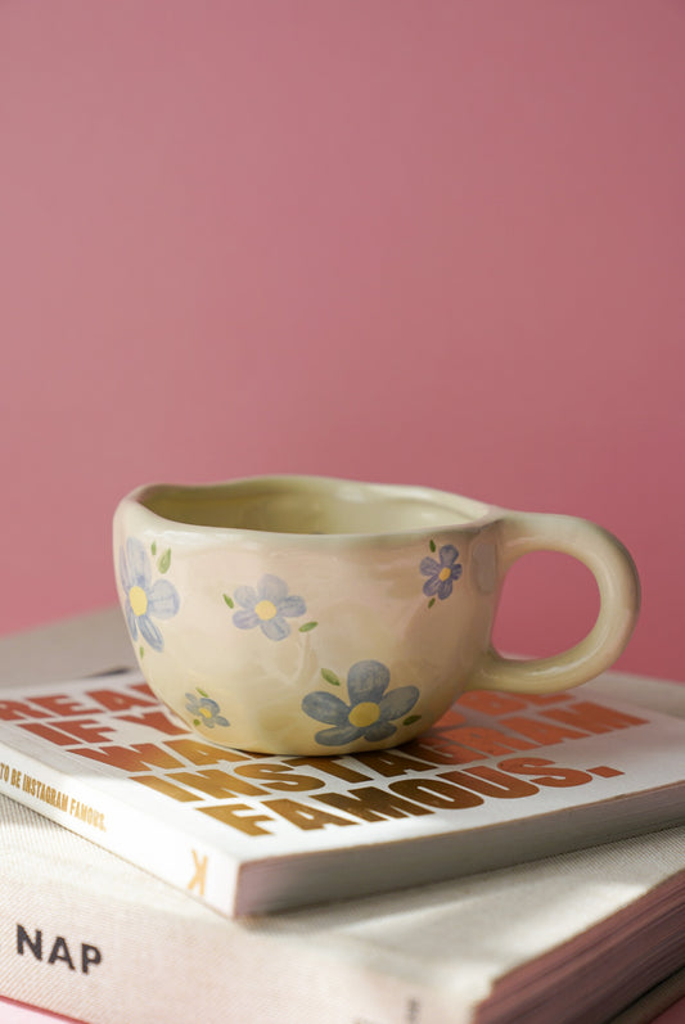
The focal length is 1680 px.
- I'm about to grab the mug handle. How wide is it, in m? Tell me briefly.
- Best guess: 0.038 metres.
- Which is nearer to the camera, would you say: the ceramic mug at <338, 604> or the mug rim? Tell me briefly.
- Should be the ceramic mug.
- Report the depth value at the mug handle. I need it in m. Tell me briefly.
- Approximately 0.457 metres.
